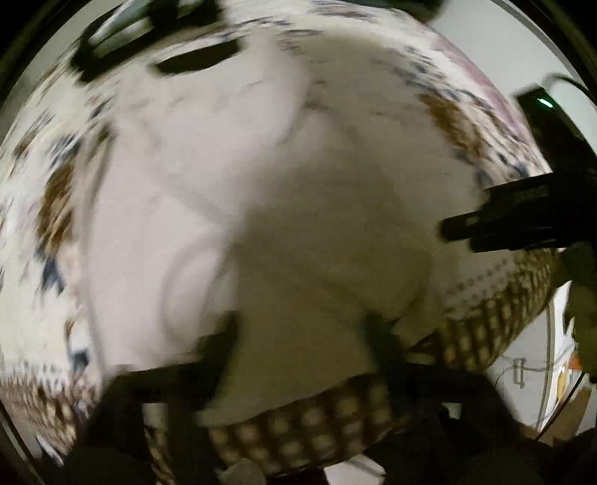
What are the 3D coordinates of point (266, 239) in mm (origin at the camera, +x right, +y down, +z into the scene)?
(-25, -12, 185)

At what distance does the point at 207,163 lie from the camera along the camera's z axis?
18.8 cm

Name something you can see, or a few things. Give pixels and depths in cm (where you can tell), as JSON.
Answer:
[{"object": "garment", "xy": [208, 179], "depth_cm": 18.5}, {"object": "pale wall", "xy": [530, 49]}]

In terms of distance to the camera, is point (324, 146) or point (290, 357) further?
point (324, 146)

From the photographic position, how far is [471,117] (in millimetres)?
281

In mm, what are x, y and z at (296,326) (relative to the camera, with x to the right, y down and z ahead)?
(-1, 56, 172)

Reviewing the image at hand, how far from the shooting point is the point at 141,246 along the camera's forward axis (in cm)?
17.0

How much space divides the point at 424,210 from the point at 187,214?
0.229 meters

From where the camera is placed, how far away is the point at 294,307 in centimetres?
17.5

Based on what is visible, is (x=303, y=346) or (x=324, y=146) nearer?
(x=303, y=346)

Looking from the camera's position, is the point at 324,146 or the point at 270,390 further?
the point at 324,146

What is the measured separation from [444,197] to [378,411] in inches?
9.07

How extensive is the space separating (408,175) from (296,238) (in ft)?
0.469

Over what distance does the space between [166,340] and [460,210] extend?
0.334m

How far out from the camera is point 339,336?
0.560 ft

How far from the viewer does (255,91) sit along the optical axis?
0.693 feet

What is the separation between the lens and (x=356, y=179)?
205 millimetres

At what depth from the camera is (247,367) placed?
0.162 metres
